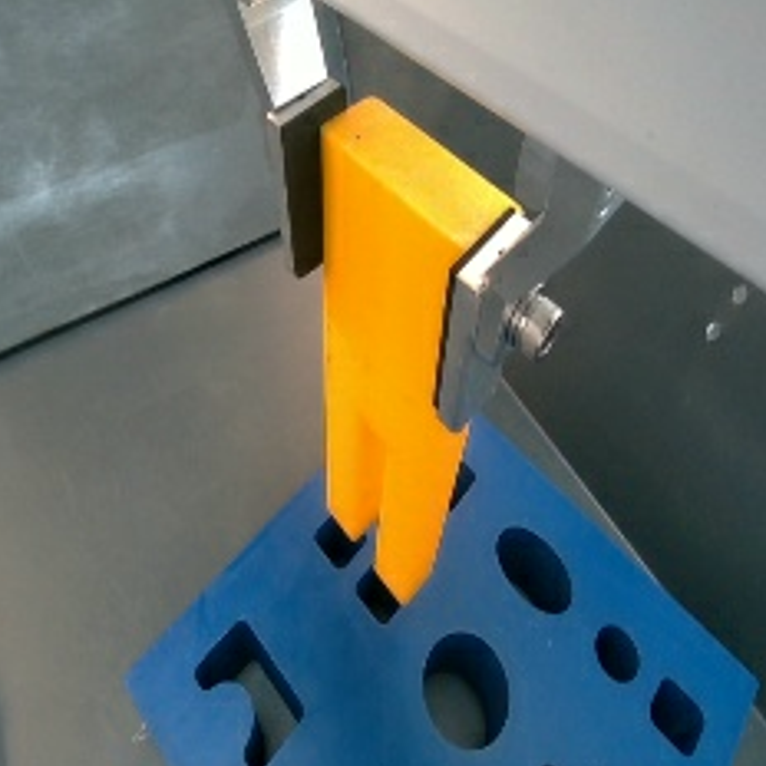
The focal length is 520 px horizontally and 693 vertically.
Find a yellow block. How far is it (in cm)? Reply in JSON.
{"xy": [401, 212], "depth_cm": 12.6}
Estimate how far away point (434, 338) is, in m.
0.136
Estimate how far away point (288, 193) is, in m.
0.140
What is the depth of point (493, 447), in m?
0.324
